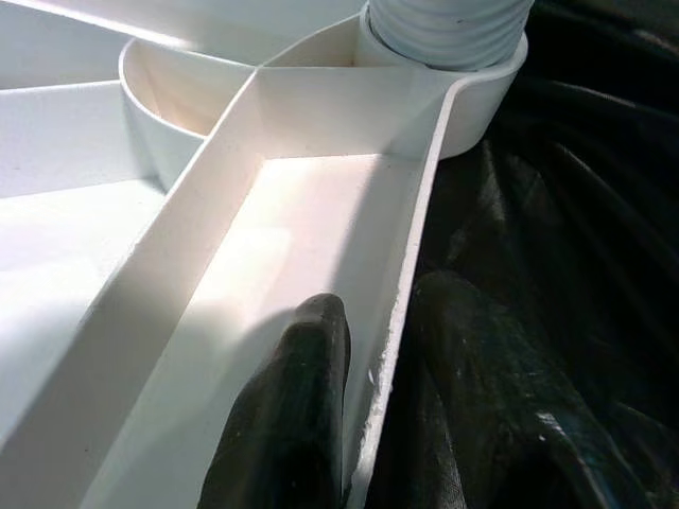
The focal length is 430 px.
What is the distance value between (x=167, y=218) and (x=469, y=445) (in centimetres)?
9.7

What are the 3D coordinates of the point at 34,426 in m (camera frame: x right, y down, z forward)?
(-0.063, 0.035, 0.087)

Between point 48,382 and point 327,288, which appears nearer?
point 48,382

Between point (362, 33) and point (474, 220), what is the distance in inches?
3.25

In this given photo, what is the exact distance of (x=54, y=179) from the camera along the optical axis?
0.176m

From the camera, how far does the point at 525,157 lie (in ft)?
0.562

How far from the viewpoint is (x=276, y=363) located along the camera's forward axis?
0.231ft

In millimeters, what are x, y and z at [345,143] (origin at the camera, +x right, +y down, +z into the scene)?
(1, -44, 174)

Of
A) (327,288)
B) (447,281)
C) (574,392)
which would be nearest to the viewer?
(574,392)

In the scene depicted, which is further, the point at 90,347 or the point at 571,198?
the point at 571,198

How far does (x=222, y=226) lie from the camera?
15.1cm

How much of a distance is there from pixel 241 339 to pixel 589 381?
9.8 cm

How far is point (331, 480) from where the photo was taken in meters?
0.061

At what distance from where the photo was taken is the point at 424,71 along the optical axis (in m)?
0.150

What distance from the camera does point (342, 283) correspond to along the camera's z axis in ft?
0.442

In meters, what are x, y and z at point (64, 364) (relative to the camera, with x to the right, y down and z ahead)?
(-0.061, 0.024, 0.094)

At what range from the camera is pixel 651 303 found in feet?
0.439

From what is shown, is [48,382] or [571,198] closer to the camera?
[48,382]

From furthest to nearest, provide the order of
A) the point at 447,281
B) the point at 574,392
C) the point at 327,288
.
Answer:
the point at 327,288 → the point at 447,281 → the point at 574,392

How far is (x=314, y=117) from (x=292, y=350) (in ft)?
0.390

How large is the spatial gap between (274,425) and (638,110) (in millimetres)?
196

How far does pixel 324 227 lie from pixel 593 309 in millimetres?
90

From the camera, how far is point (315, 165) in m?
0.176
